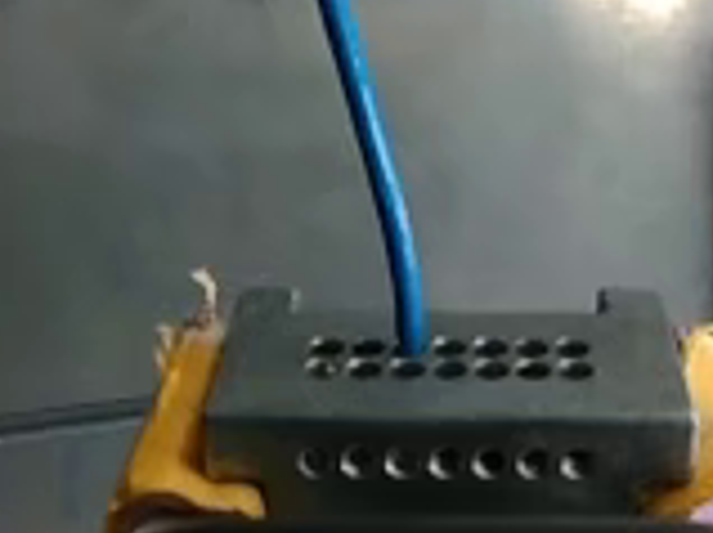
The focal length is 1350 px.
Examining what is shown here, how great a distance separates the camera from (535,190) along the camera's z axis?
0.213m

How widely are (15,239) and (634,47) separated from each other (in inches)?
3.91

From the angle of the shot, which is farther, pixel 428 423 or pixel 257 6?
pixel 257 6

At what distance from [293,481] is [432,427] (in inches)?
0.49

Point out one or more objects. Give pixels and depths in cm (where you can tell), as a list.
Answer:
- grey connector block (450, 405): 11.1 cm
- blue cable (347, 2)

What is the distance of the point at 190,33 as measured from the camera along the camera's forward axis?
199 mm

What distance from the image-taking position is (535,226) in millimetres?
215

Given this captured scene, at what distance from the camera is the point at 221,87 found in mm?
202

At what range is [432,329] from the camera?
12.2 centimetres

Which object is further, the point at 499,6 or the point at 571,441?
the point at 499,6

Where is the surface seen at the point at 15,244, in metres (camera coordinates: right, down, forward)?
(-0.051, -0.003, 0.204)

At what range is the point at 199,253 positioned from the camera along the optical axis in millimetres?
208

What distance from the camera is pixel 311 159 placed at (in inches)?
8.14

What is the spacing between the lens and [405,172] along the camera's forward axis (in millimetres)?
210

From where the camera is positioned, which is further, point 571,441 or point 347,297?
point 347,297

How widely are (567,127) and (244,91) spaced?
0.051 m

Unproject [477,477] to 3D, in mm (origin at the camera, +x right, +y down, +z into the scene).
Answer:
(10, 17, 111)
